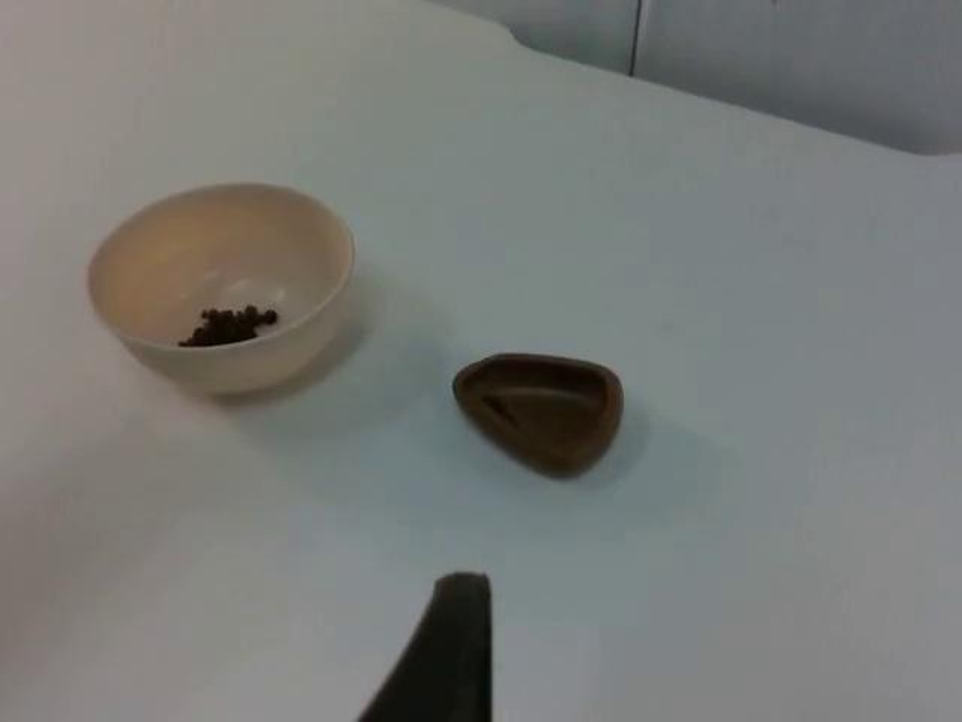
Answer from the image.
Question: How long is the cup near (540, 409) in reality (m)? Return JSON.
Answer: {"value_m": 0.091}

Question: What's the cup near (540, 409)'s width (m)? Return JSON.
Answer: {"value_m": 0.064}

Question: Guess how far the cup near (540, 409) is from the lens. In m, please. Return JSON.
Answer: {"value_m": 0.507}

